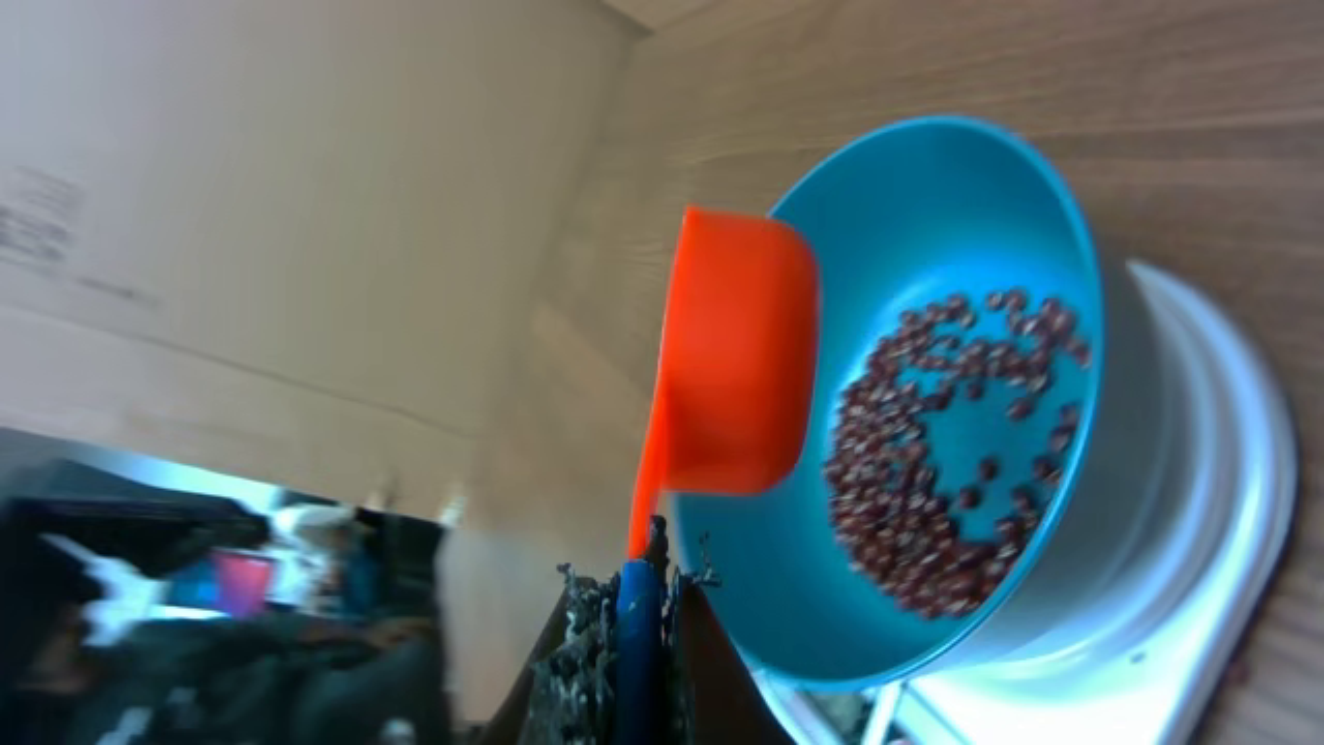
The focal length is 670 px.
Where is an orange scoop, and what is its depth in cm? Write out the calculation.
Pixel: (733, 390)
Opposite edges: (657, 381), (808, 406)
Size in pixels = √((808 − 657)² + (406 − 381)²) = 153 px
Physical size ≈ 2.9 cm
Depth = focal length × physical size / size in pixels = 670 × 2.9 / 153 = 12.7 cm
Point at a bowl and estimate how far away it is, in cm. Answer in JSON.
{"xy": [936, 214], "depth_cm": 22.8}
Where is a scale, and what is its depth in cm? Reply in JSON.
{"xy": [1109, 681], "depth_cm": 18.0}
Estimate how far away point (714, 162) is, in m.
0.560
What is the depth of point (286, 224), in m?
0.852
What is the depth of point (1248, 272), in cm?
20.2
